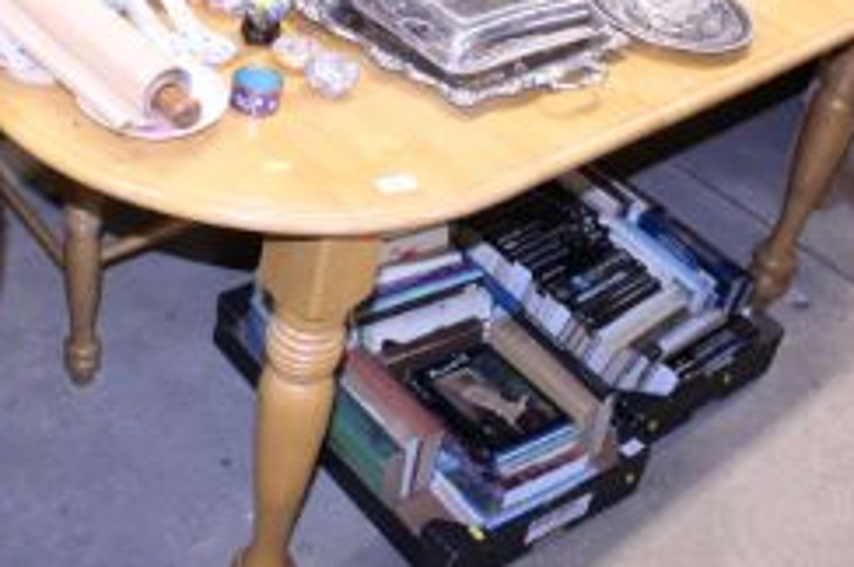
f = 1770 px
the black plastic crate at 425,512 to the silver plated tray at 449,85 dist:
2.2 ft
